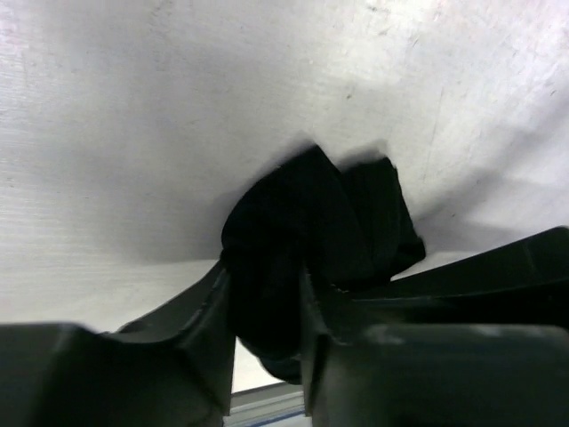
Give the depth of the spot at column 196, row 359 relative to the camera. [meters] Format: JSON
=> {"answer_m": 0.067}
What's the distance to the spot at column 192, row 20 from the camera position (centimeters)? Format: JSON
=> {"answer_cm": 8.5}
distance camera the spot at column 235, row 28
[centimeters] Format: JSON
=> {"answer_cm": 9.0}
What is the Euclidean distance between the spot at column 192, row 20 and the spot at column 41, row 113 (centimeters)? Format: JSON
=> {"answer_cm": 4.5}
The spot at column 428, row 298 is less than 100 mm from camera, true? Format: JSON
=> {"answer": false}
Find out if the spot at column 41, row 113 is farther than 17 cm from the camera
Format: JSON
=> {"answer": false}
